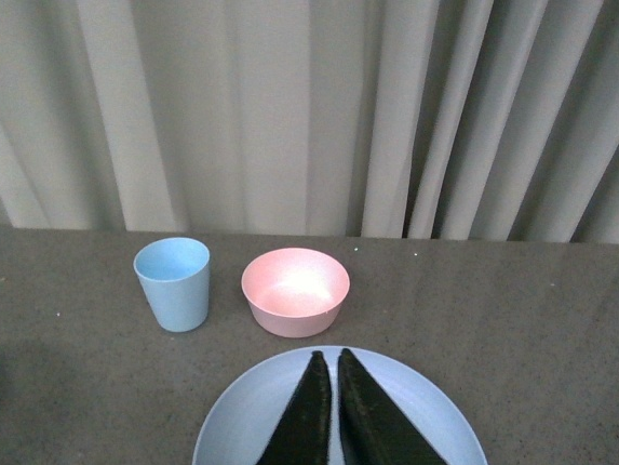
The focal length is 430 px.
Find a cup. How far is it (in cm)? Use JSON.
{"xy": [171, 267], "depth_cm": 47.5}
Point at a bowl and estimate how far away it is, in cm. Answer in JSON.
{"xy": [296, 287], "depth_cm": 52.5}
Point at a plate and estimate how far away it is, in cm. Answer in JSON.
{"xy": [241, 422], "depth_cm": 36.2}
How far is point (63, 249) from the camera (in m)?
0.591
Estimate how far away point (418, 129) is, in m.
0.549
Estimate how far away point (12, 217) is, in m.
0.627
